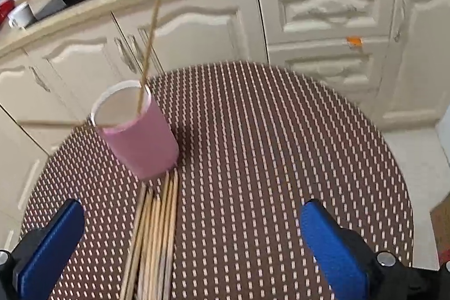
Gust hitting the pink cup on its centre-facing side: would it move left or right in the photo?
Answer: left
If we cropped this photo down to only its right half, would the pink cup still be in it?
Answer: no
